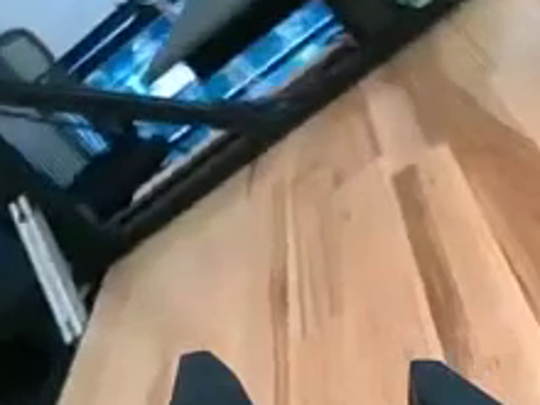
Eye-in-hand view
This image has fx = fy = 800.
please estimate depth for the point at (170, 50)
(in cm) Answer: It's about 124.6 cm away.
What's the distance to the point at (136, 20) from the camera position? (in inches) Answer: Maybe 138.3 in.
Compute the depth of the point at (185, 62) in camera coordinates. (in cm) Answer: The depth is 117.8 cm.
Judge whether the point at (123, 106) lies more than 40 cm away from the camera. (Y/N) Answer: Y
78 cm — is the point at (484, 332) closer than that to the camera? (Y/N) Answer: Y
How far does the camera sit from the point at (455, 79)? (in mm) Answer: Around 588 mm.
